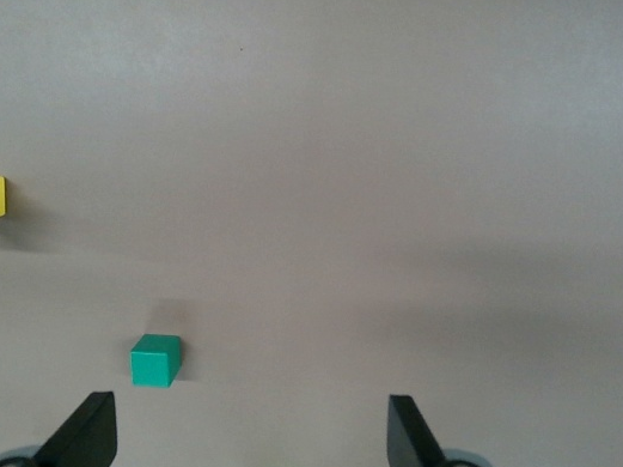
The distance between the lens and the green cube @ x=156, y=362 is fifty-seven centimetres.
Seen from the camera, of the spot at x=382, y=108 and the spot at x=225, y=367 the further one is the spot at x=225, y=367.
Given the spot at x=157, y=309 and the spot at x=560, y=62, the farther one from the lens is the spot at x=157, y=309.
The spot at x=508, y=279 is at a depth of fifty-eight centimetres.
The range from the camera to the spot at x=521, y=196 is fifty-six centimetres.
